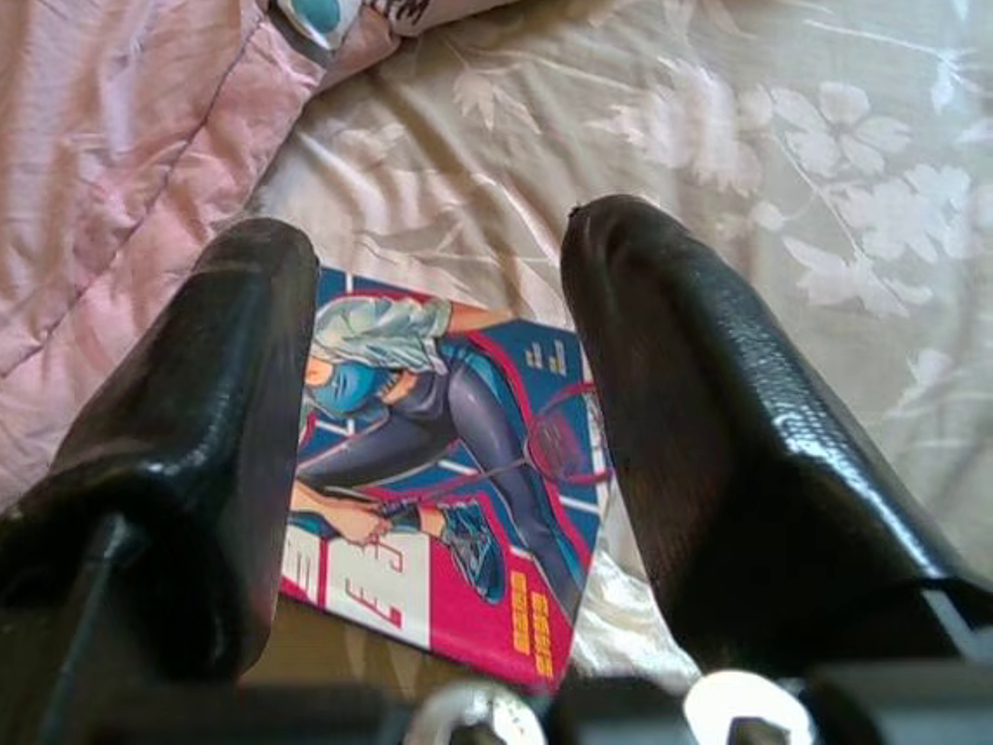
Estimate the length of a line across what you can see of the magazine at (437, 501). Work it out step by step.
Actual size ≈ 14.6 cm
Edges: (406, 640), (481, 310)
Size in pixels = √((481 - 406)² + (640 - 310)²) = 338 px
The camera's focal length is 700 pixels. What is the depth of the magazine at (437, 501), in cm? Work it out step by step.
Distance = focal length × actual size / size in pixels = 700 × 14.6 / 338 = 30.2 cm
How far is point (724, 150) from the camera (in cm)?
38.7
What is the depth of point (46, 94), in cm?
33.8
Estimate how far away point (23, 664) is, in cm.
5.3
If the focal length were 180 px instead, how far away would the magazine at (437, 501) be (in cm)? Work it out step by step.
Distance = focal length × actual size / size in pixels = 180 × 14.6 / 338 = 7.8 cm
